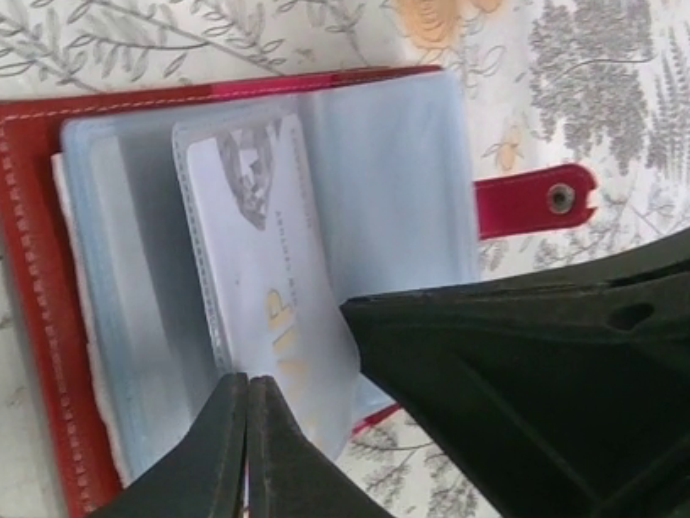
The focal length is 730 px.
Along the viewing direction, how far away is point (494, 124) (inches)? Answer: 11.3in
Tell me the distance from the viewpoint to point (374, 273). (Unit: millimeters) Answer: 209mm
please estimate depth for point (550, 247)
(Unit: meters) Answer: 0.329m
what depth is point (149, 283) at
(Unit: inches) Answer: 6.1in
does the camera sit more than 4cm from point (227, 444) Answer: Yes
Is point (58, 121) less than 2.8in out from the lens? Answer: No
